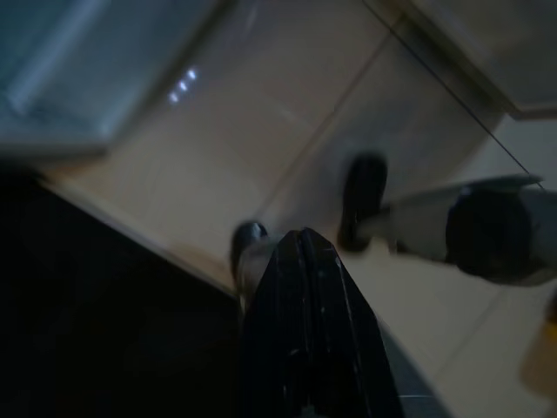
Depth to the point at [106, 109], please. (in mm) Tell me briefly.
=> The depth of the point at [106, 109] is 549 mm.
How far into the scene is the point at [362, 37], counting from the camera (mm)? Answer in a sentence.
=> The z-distance from the camera to the point at [362, 37] is 624 mm.
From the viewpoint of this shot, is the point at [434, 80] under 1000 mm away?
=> yes
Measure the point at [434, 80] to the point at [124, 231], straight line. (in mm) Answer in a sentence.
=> A straight line from the point at [434, 80] to the point at [124, 231] would be 647 mm long.
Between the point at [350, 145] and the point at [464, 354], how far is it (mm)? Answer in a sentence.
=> The distance separating the point at [464, 354] and the point at [350, 145] is roughly 536 mm.
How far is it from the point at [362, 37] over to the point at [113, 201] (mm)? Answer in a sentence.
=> As the crow flies, the point at [362, 37] to the point at [113, 201] is 530 mm.
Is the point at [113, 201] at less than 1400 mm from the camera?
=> yes
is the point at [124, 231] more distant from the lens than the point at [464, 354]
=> no
